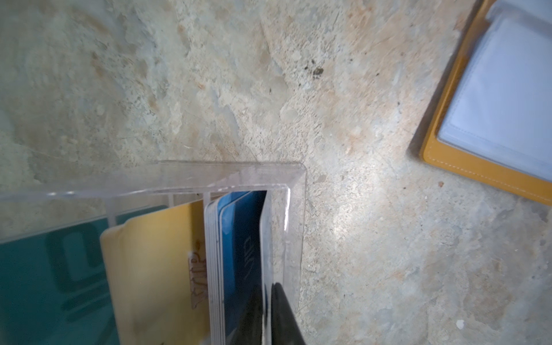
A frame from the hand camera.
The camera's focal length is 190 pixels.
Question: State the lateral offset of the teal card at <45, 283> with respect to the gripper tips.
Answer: 0.077 metres to the left.

